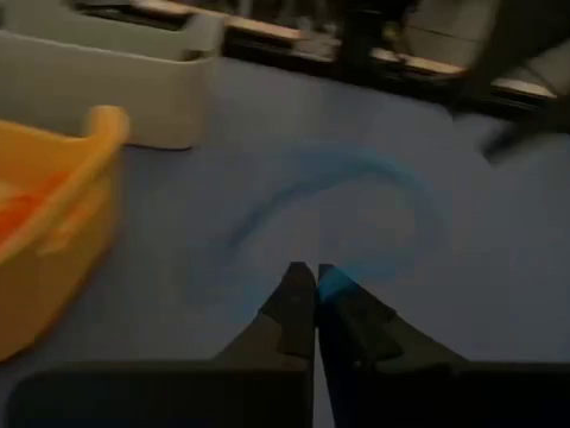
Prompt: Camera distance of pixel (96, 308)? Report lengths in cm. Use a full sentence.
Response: Pixel (96, 308) has a depth from the camera of 21.3 centimetres.

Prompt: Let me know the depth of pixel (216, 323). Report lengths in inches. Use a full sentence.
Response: From where the picture was taken, pixel (216, 323) is about 8.6 inches away.

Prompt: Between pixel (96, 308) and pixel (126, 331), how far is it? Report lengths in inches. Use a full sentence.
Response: The vector from pixel (126, 331) to pixel (96, 308) has a length of 0.9 inches.

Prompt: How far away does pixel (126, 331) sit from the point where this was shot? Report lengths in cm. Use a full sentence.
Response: Pixel (126, 331) lies at roughly 20.6 centimetres from the camera.

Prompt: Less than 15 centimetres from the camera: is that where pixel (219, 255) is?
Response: no

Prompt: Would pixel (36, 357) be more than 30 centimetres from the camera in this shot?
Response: no

